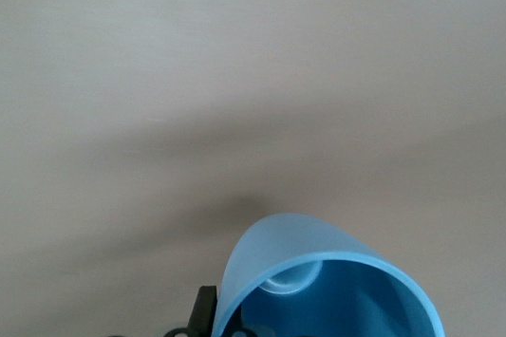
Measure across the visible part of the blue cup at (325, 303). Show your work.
True span: about 7.4 cm
Opposite edges: (218, 303), (432, 303)
Apparent span = 432 - 218 = 214 px
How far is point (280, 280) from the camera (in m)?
0.231
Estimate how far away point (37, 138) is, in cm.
29.0
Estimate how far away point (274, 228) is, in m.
0.190
